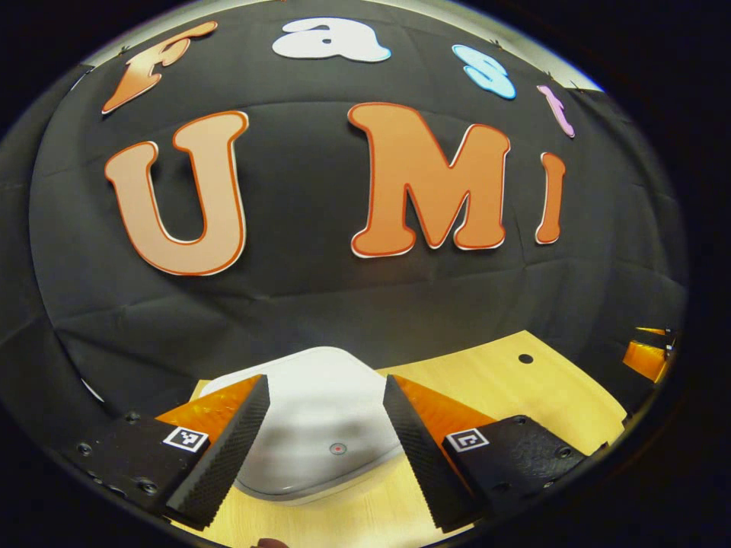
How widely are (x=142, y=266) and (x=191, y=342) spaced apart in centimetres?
24.4

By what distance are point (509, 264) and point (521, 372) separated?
0.395m

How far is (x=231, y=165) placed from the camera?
0.996 feet

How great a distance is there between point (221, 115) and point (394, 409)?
475 millimetres

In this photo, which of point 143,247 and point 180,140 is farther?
point 143,247

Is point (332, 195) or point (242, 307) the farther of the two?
point (242, 307)

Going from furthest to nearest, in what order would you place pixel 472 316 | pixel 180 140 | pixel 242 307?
pixel 472 316
pixel 242 307
pixel 180 140

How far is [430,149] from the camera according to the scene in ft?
1.283

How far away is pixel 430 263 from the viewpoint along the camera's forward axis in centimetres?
50.9

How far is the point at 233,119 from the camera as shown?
27.2cm

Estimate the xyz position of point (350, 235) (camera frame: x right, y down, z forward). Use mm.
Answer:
(-25, -77, 427)

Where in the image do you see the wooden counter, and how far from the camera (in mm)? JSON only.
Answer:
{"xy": [506, 388], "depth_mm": 557}

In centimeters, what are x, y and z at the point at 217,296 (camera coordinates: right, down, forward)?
(-29.5, 5.0, 42.4)

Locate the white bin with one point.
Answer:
(324, 434)

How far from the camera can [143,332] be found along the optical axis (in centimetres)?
38.3

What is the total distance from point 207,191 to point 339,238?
0.246m

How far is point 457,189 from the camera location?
437mm

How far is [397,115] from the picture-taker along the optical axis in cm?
35.2

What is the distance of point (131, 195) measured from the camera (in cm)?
27.2
